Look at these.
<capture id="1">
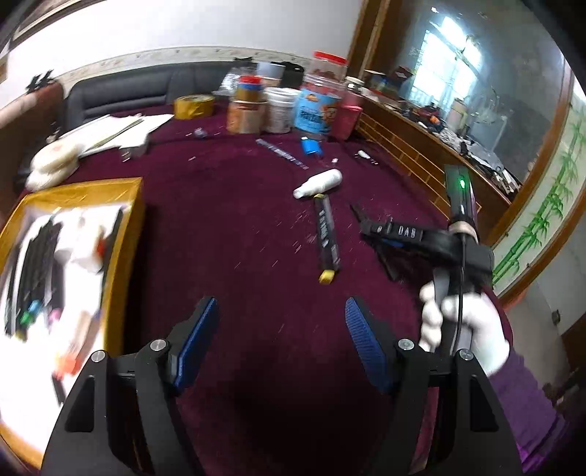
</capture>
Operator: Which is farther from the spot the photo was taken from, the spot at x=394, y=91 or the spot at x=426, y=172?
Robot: The spot at x=394, y=91.
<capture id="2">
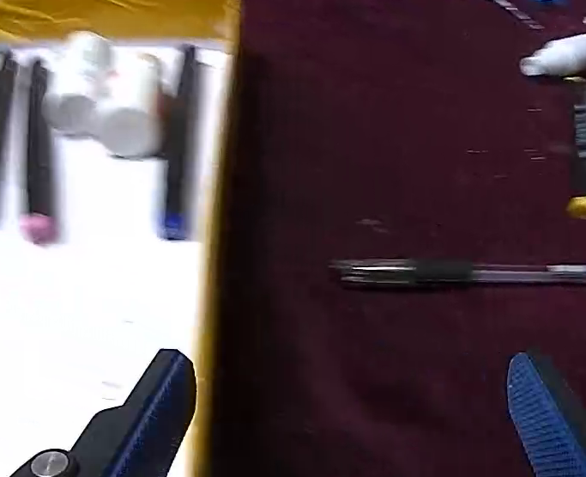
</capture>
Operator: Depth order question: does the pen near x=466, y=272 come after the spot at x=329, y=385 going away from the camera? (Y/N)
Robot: Y.
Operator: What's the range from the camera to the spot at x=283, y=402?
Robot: Approximately 18.9cm.
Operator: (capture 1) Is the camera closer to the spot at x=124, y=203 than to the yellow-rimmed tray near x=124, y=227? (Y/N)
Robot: N.
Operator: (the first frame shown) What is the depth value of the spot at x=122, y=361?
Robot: Approximately 6.3cm.
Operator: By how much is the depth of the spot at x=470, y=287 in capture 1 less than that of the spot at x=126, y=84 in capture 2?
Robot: 9.9cm.
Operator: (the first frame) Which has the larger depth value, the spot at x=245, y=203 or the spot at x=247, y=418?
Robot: The spot at x=245, y=203.
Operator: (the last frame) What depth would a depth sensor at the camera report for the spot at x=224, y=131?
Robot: Approximately 23.7cm.
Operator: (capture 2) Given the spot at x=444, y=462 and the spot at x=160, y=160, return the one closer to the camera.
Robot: The spot at x=444, y=462.
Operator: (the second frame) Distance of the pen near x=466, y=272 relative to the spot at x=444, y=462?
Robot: Approximately 9.0cm.
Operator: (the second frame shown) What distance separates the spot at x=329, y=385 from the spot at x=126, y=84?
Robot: Approximately 17.1cm.
